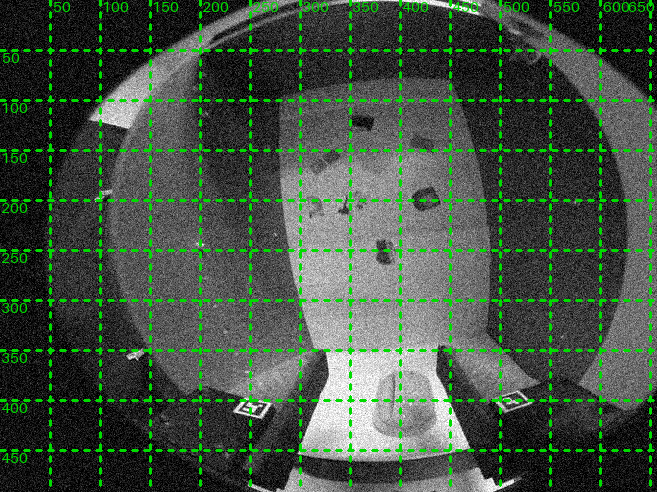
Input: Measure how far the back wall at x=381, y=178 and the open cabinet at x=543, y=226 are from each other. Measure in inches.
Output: It's about 9.9 inches.
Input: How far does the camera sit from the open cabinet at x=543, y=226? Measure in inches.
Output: Depth: 6.7 inches.
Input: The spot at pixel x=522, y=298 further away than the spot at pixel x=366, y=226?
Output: No.
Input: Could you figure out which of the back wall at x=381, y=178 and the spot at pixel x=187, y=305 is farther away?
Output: The back wall at x=381, y=178, I'd say.
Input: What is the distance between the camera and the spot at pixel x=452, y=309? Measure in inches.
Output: Around 13.2 inches.
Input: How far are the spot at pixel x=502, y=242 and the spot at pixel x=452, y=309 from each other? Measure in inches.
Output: Roughly 6.2 inches.
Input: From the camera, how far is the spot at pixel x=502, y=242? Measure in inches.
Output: About 10.6 inches.
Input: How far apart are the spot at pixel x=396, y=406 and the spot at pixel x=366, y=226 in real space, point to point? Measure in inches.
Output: The distance is about 11.7 inches.
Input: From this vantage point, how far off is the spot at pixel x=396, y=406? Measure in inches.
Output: About 7.6 inches from the camera.
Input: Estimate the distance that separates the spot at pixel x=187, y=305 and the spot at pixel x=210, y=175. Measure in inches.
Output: About 5.8 inches.
